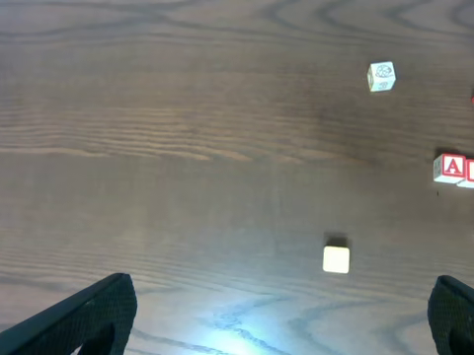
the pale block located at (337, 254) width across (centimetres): 3
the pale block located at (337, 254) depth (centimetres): 39
